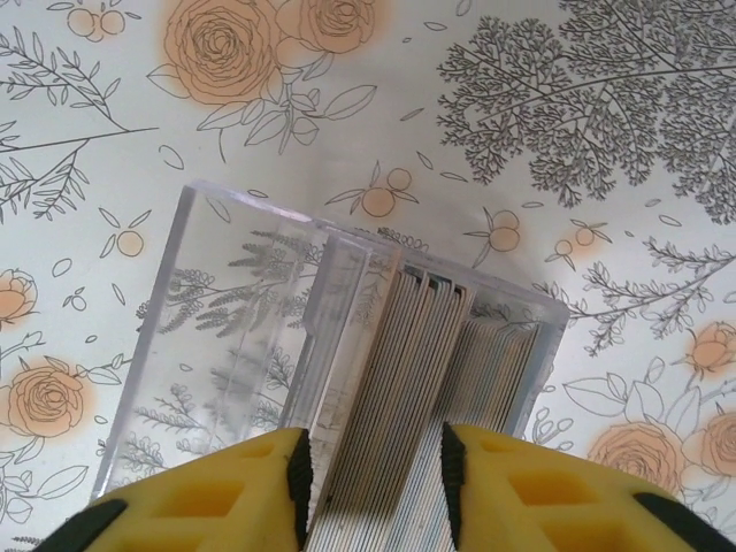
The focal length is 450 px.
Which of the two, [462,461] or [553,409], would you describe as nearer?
[462,461]

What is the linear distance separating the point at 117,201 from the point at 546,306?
0.523 feet

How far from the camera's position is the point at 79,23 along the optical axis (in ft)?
0.50

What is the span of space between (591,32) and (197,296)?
0.563 feet

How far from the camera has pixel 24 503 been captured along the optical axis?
0.16 m

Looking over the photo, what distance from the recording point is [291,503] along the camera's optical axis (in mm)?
74

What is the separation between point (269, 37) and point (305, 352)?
11.2cm

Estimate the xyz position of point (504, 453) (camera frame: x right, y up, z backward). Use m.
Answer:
(0.022, -0.030, -0.075)

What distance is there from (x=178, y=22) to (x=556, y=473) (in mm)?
175

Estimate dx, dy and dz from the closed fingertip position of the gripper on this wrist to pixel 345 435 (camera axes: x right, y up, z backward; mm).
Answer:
(-8, -5, -22)

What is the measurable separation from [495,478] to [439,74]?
138mm

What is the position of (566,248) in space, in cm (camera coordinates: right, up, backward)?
(7.2, 1.0, -16.6)

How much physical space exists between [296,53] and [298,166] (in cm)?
3.9

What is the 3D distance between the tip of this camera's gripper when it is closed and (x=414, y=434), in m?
0.03

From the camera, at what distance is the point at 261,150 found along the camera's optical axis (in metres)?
0.16

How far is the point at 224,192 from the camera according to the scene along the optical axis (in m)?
0.16

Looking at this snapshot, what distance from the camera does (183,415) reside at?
0.537 ft

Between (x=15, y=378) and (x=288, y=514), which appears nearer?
(x=288, y=514)

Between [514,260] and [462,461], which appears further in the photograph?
[514,260]

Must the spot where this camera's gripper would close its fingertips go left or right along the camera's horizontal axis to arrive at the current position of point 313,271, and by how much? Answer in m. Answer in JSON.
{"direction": "left", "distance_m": 0.022}

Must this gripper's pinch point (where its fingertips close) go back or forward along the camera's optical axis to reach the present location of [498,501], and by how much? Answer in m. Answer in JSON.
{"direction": "back", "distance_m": 0.032}

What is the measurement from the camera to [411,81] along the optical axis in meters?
0.16

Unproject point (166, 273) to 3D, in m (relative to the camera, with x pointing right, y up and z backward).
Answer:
(-0.073, 0.001, -0.160)

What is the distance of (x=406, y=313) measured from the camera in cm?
11.5

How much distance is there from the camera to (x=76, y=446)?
0.16 metres
